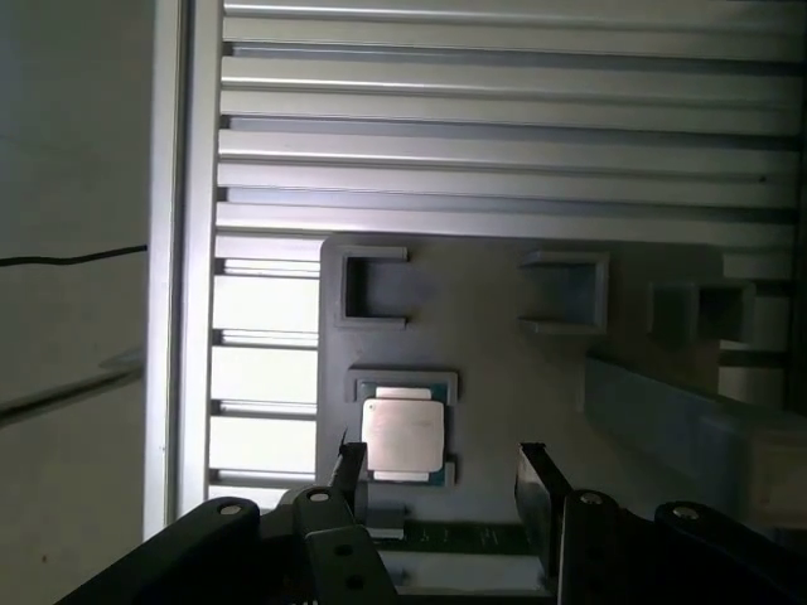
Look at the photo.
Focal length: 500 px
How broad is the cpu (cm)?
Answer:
Probably around 4 centimeters.
